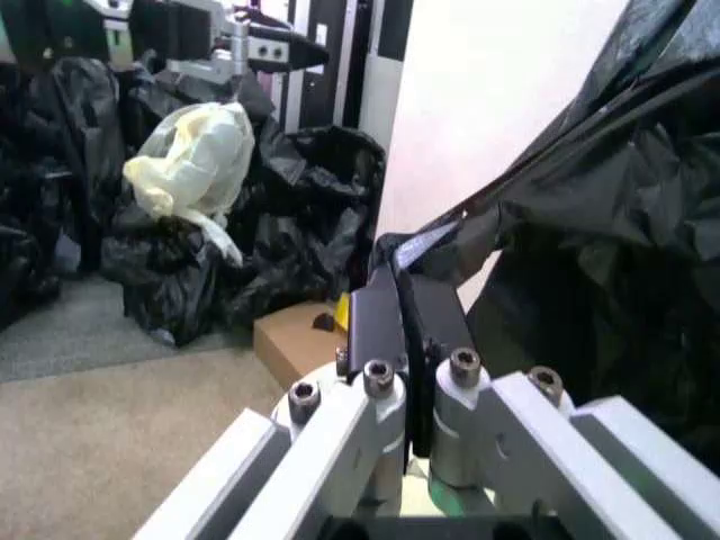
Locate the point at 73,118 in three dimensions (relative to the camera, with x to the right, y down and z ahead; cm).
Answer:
(-56.8, -23.4, 73.4)

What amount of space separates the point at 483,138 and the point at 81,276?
904mm

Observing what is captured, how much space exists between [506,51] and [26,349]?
2.957 ft

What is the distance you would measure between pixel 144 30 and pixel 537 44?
1.606 ft

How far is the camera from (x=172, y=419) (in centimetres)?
60.8

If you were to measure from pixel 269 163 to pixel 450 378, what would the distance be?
3.127 ft

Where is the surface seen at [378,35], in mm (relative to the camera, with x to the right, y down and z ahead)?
(91, -670, 1369)

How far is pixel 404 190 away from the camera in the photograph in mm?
770

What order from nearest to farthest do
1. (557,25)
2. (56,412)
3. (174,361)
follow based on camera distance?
(557,25), (56,412), (174,361)

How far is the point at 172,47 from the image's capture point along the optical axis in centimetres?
23.1

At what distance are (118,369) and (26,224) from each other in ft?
1.085

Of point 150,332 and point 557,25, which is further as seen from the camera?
point 150,332

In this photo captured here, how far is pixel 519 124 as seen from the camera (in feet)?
1.743

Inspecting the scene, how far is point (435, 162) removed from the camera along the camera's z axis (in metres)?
0.685

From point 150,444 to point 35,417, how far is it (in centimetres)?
17.5

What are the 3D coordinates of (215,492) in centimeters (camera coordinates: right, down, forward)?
(-2.3, 2.7, 6.1)

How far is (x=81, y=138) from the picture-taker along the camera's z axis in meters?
0.740

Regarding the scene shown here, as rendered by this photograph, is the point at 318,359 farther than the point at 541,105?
Yes

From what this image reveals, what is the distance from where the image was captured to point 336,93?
1.175m

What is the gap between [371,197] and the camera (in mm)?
1109

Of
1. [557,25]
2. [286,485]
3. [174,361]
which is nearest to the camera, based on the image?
[286,485]

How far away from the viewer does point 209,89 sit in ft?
3.106

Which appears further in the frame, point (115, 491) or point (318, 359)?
point (318, 359)
